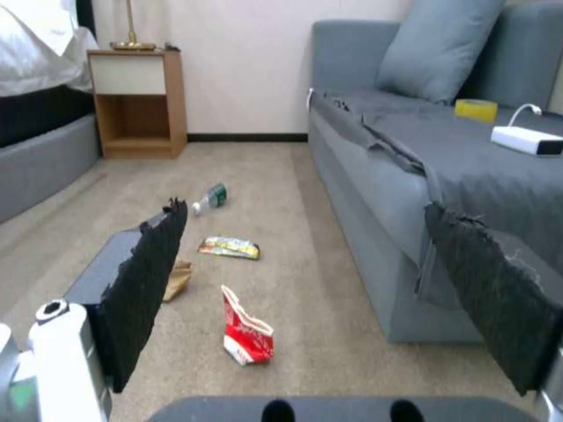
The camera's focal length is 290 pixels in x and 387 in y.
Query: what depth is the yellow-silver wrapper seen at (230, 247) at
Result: Around 92.5 centimetres.
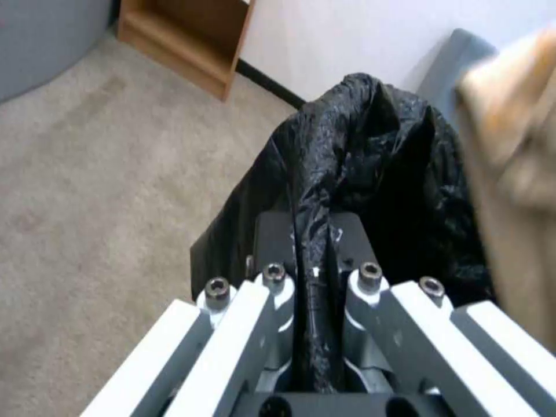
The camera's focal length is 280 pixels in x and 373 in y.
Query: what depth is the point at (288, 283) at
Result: Around 9.1 centimetres.
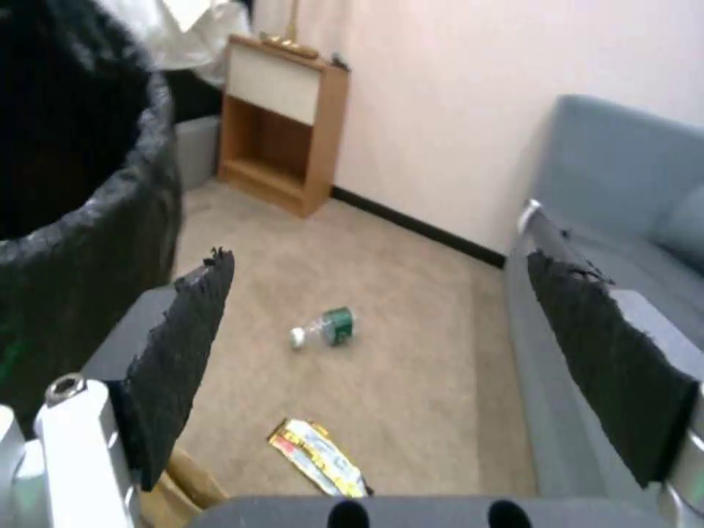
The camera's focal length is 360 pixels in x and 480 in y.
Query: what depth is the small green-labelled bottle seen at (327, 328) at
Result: Around 84.5 centimetres.
